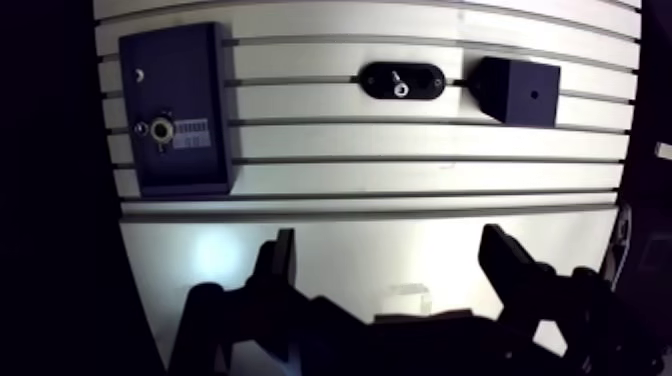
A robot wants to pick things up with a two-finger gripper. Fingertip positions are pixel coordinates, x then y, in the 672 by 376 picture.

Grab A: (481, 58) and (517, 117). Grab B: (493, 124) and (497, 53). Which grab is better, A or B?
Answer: B

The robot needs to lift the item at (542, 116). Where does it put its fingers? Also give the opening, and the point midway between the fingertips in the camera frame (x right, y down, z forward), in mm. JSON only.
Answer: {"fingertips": [[494, 124], [505, 53]], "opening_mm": 88, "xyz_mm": [214, -123, 411]}

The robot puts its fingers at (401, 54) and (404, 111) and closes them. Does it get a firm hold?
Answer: Yes

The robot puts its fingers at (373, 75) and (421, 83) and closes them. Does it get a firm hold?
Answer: Yes

